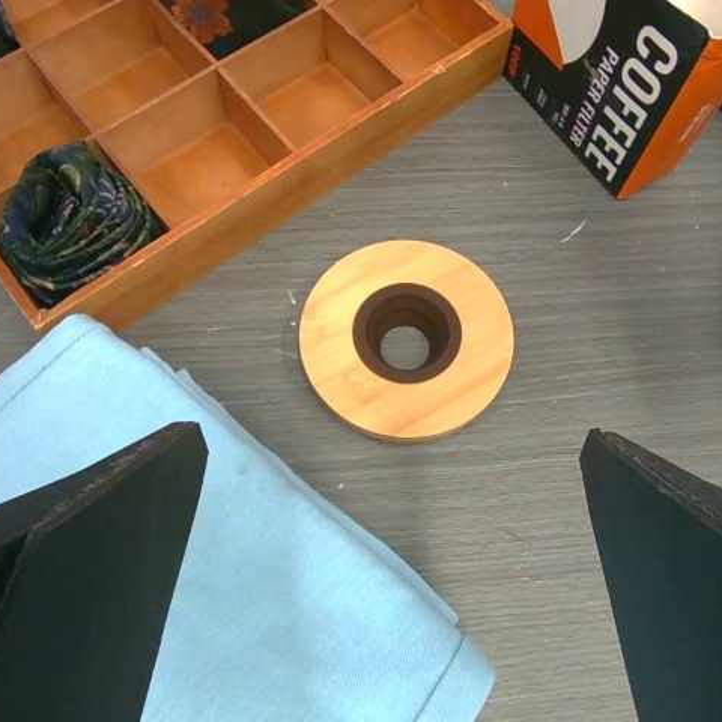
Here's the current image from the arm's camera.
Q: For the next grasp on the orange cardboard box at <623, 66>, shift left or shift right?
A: Right.
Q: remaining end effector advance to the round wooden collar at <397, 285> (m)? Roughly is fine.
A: 0.19 metres.
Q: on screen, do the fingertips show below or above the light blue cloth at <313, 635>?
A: The fingertips appear above the light blue cloth at <313, 635> in the image.
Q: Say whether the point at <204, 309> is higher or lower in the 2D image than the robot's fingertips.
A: In the 2D image, the point at <204, 309> appears higher than the robot's fingertips.
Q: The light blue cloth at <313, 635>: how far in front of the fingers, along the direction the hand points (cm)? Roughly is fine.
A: 1 centimetre.
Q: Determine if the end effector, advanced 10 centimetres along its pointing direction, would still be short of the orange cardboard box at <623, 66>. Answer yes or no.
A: Yes.
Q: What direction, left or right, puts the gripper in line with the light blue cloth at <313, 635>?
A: Left.
